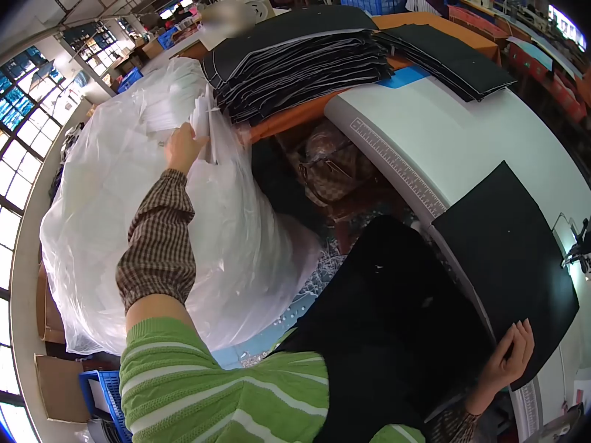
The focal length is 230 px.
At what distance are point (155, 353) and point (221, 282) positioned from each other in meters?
0.24

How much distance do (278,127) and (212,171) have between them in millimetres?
169

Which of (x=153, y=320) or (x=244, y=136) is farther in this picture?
(x=244, y=136)

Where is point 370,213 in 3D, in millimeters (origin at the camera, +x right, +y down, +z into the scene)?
(373, -44, 1088)

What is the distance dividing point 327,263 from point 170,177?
0.87 metres

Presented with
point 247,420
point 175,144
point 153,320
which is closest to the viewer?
point 247,420

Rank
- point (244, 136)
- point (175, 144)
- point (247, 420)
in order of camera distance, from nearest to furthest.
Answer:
point (247, 420) → point (175, 144) → point (244, 136)

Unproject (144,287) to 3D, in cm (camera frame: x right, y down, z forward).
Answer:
(-19.0, 8.1, 23.1)

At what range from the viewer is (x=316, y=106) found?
1.493 feet

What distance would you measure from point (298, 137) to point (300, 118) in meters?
0.20

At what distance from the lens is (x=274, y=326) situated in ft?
3.37

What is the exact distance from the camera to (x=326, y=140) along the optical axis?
572mm

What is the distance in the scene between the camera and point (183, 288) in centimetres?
29.6

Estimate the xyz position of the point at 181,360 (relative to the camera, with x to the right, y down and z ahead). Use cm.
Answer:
(-9.9, 12.0, 15.2)

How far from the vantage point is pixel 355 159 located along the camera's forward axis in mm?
593

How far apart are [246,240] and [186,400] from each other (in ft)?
1.12

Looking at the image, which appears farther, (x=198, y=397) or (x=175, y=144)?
(x=175, y=144)

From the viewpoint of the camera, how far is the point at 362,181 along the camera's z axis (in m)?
0.68

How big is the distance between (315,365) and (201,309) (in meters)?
0.25

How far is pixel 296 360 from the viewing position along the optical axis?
0.25 m

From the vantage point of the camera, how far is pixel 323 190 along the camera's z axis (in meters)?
0.67

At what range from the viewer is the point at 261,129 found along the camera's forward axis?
0.46 m
